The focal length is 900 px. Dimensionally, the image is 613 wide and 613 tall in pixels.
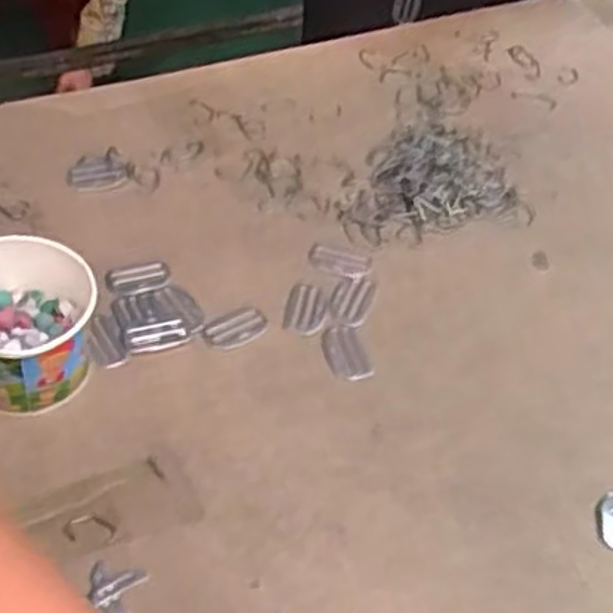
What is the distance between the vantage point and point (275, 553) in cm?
50.6

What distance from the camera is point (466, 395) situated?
0.603 m

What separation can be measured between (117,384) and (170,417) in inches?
1.69

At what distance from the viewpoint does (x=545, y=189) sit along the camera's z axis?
0.767m

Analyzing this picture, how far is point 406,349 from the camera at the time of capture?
2.033ft

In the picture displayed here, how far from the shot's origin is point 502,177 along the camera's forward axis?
766 millimetres

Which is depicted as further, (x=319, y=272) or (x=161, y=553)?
(x=319, y=272)

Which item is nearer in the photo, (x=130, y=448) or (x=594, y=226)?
(x=130, y=448)

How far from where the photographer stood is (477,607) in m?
0.501

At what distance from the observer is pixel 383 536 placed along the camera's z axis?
51.7cm

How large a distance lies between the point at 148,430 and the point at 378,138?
35.7 centimetres

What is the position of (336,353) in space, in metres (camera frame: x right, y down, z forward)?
(0.019, 0.033, 0.617)

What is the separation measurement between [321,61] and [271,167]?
0.537 ft

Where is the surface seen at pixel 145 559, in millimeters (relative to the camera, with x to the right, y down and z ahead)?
(-90, 141, 494)

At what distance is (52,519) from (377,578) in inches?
7.38

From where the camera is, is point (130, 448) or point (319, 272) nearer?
point (130, 448)

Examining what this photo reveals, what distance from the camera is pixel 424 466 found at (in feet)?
1.816

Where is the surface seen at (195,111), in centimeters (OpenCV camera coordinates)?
(-9.7, -16.8, 78.1)

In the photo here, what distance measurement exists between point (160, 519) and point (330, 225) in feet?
0.941

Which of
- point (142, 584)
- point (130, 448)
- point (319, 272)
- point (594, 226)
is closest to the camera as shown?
point (142, 584)

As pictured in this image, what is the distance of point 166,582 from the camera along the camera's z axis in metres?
0.487

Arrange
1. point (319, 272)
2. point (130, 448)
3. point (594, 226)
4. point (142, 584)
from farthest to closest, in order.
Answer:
point (594, 226)
point (319, 272)
point (130, 448)
point (142, 584)

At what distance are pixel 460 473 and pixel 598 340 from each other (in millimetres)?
174
